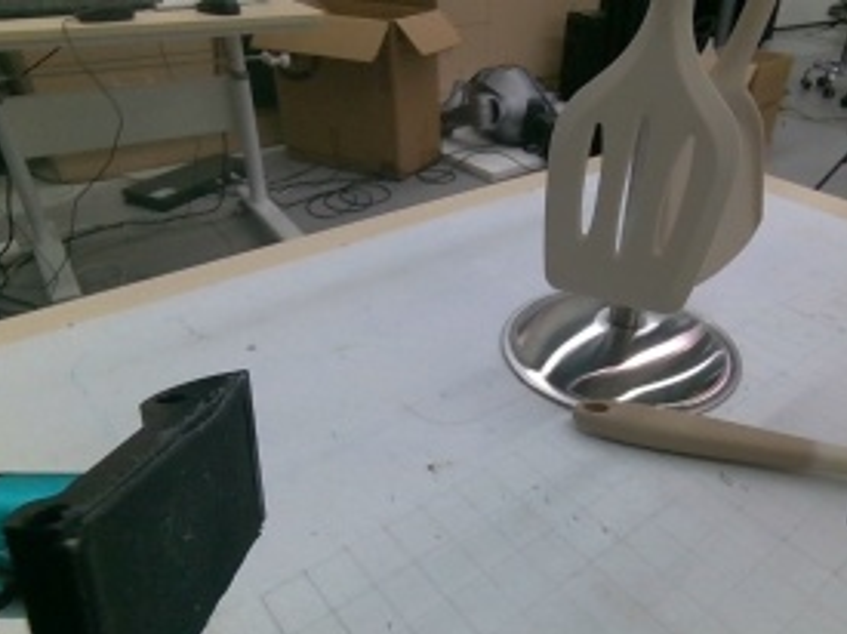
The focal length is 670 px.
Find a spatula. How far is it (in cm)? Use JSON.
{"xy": [623, 256], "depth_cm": 30.6}
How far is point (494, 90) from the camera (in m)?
2.51
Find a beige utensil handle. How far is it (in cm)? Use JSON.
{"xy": [636, 423], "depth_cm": 34.3}
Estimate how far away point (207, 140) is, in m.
2.28
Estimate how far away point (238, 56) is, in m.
1.78
